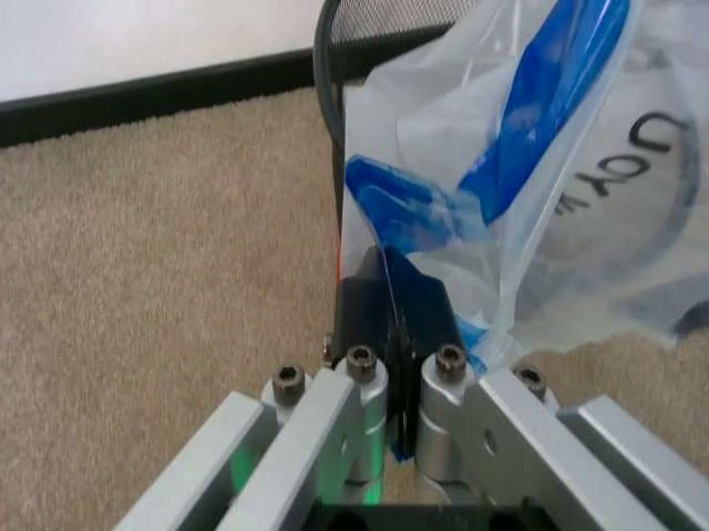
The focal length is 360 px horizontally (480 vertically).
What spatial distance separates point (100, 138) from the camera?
19.64 inches

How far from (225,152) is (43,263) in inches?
9.43

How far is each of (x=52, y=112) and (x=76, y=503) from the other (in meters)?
0.370

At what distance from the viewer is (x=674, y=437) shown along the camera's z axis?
15.98 inches

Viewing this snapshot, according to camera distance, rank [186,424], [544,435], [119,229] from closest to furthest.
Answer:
1. [544,435]
2. [186,424]
3. [119,229]

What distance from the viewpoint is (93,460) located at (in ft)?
1.159

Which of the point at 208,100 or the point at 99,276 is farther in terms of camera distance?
the point at 208,100

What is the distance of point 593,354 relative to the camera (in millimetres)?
438

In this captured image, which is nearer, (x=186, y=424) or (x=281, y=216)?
(x=186, y=424)

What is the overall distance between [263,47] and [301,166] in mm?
135

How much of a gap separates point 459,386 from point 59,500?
42.2 centimetres

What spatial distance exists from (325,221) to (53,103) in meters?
0.368

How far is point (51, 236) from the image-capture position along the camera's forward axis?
0.441 meters

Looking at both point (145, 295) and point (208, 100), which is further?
point (208, 100)

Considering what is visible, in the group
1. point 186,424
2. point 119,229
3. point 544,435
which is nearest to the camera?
point 544,435

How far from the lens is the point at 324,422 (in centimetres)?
7.2

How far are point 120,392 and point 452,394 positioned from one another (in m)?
0.407

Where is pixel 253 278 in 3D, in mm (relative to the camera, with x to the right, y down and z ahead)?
(-123, 12, 443)

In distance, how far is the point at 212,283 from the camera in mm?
435

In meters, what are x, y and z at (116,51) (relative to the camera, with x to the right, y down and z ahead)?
(-0.296, -0.200, 0.446)

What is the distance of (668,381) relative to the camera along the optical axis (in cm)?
43.2

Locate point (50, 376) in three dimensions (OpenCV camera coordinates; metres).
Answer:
(-0.324, 0.090, 0.379)

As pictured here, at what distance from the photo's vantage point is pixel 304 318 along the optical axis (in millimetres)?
428
